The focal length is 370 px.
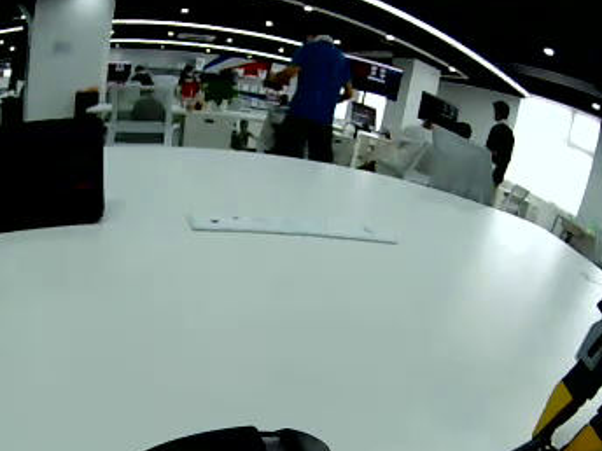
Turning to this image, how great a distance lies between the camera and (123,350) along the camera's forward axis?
0.207m

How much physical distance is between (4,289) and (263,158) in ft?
2.600

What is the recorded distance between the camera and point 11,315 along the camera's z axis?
0.207 meters

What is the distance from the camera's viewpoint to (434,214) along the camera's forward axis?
842 mm

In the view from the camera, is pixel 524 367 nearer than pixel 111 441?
No

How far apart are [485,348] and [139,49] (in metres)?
7.152

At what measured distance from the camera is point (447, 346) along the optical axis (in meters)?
0.303

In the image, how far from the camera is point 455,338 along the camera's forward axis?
1.056 feet

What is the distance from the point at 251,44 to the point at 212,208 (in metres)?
6.898

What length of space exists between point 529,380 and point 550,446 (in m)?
0.097

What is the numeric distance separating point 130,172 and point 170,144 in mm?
2259

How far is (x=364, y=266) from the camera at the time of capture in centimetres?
42.6

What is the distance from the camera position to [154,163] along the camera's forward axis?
0.718 metres

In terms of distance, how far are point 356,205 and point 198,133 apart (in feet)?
8.562

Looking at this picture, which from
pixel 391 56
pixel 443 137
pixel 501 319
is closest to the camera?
pixel 501 319

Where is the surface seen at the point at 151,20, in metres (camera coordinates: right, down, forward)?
(-2.356, -3.823, 5.515)

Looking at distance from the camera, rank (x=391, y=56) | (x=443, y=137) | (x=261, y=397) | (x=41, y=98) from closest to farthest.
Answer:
(x=261, y=397) < (x=443, y=137) < (x=41, y=98) < (x=391, y=56)

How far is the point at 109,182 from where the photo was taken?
546mm

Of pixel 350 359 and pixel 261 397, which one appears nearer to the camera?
pixel 261 397

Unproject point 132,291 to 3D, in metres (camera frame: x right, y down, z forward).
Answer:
(-0.135, 0.048, 0.273)

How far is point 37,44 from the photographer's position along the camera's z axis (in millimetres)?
4057

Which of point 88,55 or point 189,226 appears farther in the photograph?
point 88,55

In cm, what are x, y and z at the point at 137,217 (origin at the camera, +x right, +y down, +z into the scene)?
(-19.4, -1.6, 42.1)
